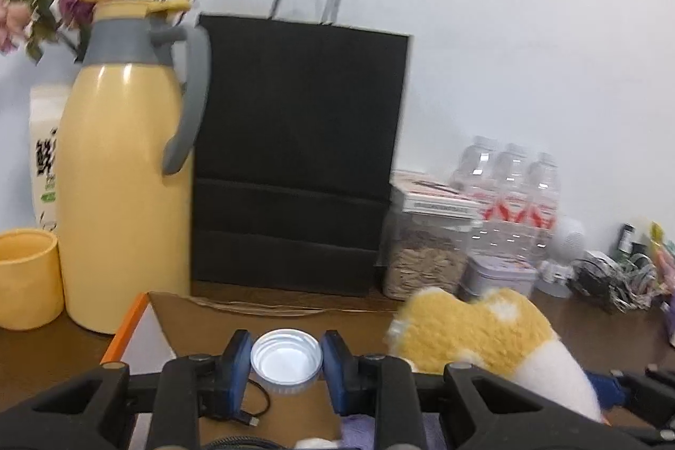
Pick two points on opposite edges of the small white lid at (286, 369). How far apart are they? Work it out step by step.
True size: about 2.5 cm
Edges: (286, 328), (286, 394)
Size in pixels = 394 - 328 = 66 px
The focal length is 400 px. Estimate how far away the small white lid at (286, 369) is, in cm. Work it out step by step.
Distance = focal length * true size / size in pixels = 400 * 2.5 / 66 = 15.2 cm
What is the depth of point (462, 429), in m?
0.074
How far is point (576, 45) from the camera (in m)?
0.486
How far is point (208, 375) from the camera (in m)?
0.101
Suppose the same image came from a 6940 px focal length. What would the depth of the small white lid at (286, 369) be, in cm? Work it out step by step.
Distance = focal length * true size / size in pixels = 6940 * 2.5 / 66 = 262.9 cm
